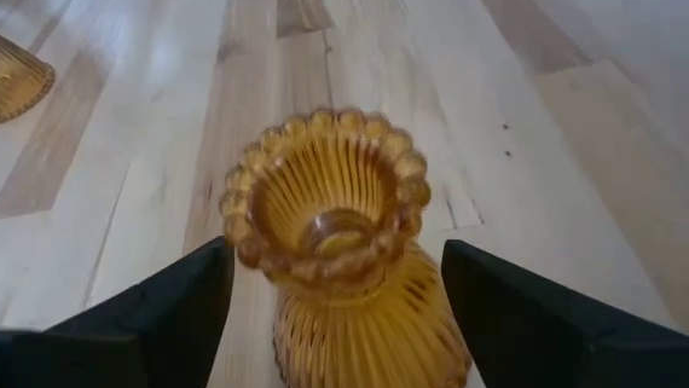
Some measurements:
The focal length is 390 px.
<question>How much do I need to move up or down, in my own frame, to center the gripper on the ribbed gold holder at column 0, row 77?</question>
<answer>3.2 centimetres up.</answer>
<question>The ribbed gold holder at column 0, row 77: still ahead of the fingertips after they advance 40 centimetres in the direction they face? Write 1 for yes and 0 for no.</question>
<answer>0</answer>
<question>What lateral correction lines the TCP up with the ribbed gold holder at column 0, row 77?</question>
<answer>22.8 centimetres to the left.</answer>
